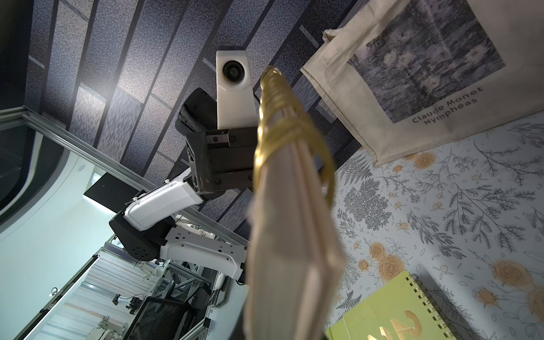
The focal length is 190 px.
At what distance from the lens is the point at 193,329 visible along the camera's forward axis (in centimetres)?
81.0

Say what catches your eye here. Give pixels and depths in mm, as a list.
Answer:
- cream canvas tote bag [364,117]: 445 mm

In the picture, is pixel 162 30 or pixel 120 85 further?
pixel 120 85

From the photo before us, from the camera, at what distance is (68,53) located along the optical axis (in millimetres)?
551

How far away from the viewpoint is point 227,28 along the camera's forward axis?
0.51 meters

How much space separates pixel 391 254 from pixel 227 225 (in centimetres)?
67.1

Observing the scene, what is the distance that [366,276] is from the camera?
36.8 centimetres

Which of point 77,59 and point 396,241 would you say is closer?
point 396,241

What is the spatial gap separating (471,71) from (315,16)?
0.37m

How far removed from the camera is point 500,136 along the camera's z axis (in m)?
0.31

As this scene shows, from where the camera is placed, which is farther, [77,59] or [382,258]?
[77,59]

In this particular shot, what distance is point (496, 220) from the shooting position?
0.26 m

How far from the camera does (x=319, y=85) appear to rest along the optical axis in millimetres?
435

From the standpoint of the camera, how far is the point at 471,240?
0.27m

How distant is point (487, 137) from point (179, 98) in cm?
73.8

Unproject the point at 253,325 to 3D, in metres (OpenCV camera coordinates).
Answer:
(-0.007, 0.047, 0.062)

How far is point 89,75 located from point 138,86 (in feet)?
0.48

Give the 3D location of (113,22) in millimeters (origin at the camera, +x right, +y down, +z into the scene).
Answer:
(-433, -375, 512)
